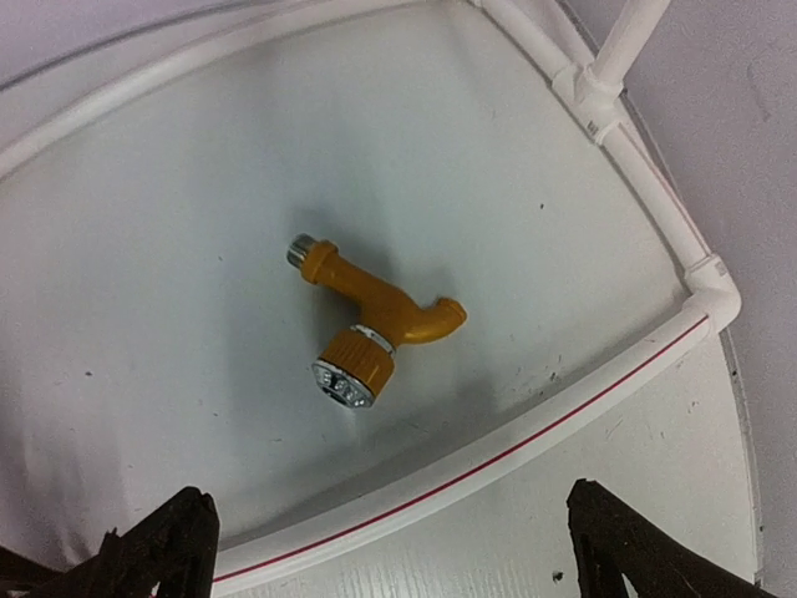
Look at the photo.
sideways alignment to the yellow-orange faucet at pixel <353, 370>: left: 21 mm
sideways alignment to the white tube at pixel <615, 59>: right: 166 mm
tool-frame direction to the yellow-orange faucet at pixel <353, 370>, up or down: down
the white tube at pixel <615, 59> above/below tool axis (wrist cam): up: 134 mm
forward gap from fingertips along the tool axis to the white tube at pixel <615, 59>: 244 mm
